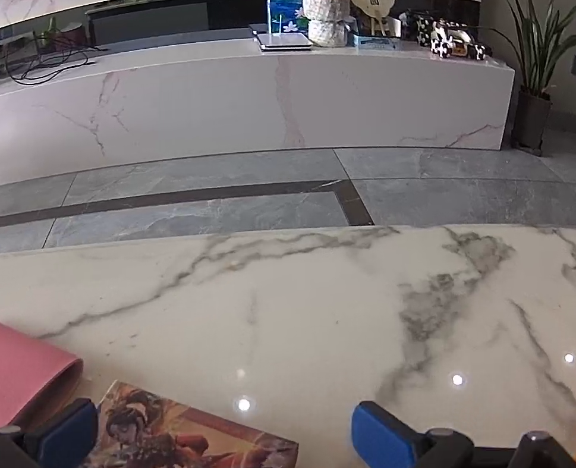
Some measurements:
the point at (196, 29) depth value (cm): 132.2
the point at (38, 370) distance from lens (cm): 18.1
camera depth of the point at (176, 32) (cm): 131.5
